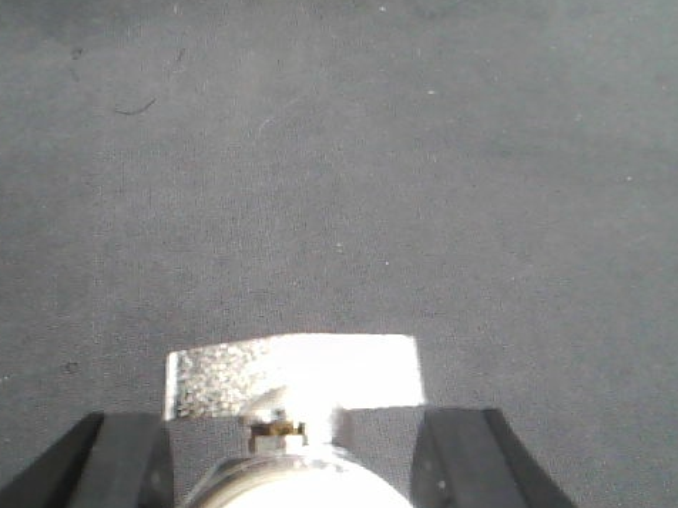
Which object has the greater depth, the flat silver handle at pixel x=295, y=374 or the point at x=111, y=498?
The farther one is the flat silver handle at pixel x=295, y=374.
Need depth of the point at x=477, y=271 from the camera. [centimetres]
Depth: 51.3cm.
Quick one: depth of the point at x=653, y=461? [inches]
Looks like 17.3in.
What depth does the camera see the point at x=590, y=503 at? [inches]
The camera is 16.8in from the point at x=590, y=503.
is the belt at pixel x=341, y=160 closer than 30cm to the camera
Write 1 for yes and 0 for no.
0
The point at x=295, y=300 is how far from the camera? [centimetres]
49.8cm, roughly.
